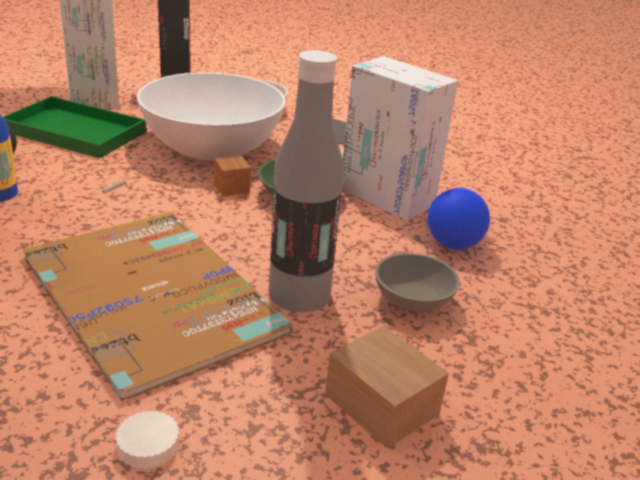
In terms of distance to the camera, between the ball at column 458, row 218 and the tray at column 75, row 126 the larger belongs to the tray.
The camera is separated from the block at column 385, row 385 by 0.521m.
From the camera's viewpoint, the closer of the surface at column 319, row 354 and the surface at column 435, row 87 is the surface at column 319, row 354.
